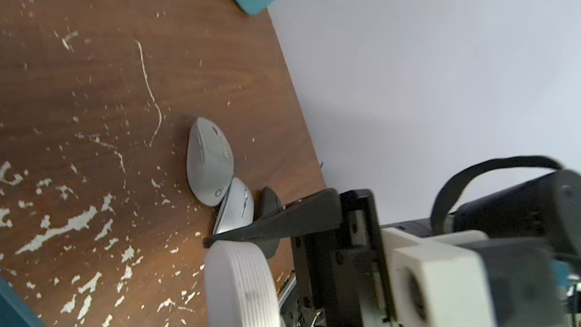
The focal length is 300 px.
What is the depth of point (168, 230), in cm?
33.9
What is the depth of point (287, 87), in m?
0.664
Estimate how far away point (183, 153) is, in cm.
38.0
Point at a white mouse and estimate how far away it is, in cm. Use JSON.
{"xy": [209, 152], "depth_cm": 36.8}
